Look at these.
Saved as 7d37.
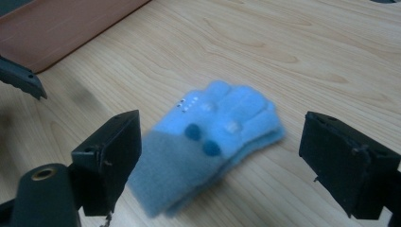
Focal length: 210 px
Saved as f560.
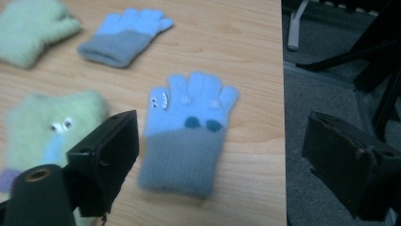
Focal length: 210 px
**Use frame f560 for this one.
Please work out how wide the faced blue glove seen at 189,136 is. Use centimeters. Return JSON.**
{"estimate_cm": 7.0}

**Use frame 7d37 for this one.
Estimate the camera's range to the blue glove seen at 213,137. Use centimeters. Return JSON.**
{"estimate_cm": 15.9}

